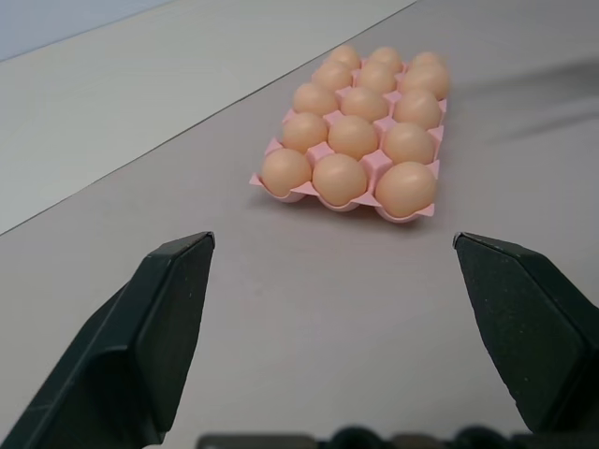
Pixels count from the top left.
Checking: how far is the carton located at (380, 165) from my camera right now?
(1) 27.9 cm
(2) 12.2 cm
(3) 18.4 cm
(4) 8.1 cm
1
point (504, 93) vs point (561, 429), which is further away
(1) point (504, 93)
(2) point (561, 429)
1
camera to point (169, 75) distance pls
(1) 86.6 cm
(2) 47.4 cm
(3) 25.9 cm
2
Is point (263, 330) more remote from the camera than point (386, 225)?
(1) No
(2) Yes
1
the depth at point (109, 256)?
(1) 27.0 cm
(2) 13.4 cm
1
